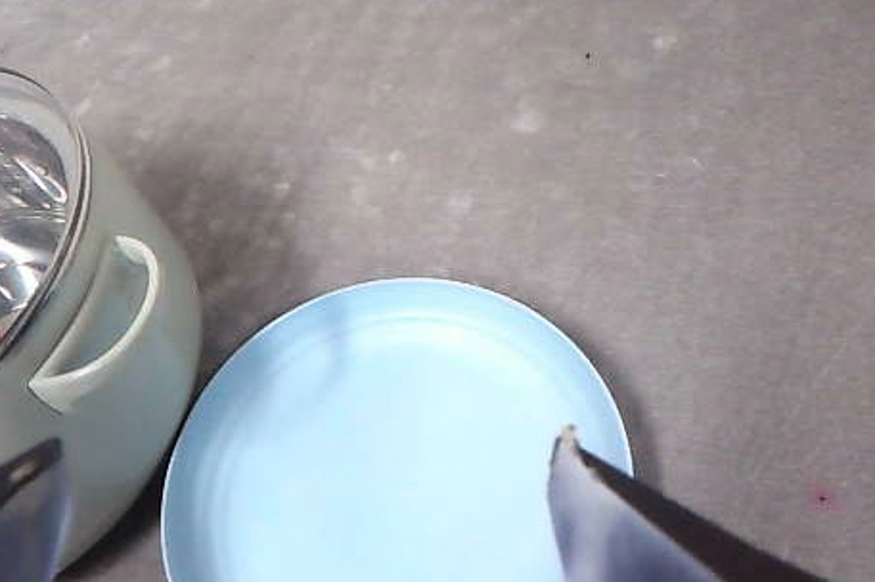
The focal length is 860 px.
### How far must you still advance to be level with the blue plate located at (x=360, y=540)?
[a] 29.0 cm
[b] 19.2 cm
[b]

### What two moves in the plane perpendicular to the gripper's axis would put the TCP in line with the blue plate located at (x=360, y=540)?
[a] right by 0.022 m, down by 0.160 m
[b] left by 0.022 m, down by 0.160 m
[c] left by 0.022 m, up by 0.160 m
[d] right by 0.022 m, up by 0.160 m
[a]

